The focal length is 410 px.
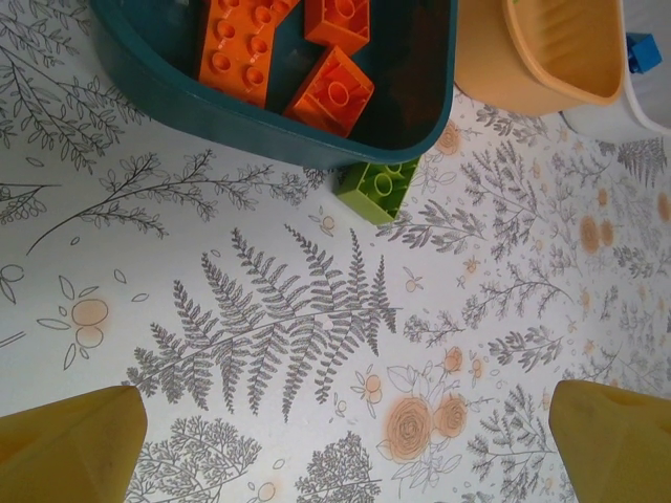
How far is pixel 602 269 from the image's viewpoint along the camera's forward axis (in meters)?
0.42

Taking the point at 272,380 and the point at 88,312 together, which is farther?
the point at 272,380

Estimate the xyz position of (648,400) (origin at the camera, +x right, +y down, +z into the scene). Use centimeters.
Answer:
(6.0, 2.9, 7.8)

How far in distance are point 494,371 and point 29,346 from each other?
289 mm

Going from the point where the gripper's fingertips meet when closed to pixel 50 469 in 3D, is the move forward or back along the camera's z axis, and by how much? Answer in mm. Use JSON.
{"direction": "back", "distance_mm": 27}

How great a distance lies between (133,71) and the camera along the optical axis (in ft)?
0.45

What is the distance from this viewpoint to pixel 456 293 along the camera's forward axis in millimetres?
293

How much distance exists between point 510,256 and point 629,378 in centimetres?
24.9

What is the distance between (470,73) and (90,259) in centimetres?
25.5

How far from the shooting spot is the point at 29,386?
154mm

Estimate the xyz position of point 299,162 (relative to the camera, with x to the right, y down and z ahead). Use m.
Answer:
(-0.021, -0.046, 0.212)

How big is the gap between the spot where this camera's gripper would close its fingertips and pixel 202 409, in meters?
0.12

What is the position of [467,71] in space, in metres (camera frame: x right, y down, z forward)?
(0.087, -0.123, 0.277)

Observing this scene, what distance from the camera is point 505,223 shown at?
0.33 metres

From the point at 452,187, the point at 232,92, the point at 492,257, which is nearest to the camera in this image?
the point at 232,92

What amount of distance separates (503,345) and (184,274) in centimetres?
24.9

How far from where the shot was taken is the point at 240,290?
20.3 centimetres

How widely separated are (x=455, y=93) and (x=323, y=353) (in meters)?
0.22

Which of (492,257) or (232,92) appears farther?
(492,257)

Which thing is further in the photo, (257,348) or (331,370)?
(331,370)

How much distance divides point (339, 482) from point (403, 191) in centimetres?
17.0

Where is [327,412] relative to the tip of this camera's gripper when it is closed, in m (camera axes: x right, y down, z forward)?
(-0.008, 0.055, 0.132)

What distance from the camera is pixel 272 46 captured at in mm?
198

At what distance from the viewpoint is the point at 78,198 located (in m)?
0.17

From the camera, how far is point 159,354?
0.18m

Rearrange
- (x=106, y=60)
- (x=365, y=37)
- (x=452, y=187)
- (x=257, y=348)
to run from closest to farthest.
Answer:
1. (x=106, y=60)
2. (x=257, y=348)
3. (x=365, y=37)
4. (x=452, y=187)

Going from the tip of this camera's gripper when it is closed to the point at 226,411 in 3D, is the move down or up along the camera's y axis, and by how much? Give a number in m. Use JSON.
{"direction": "down", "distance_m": 0.042}
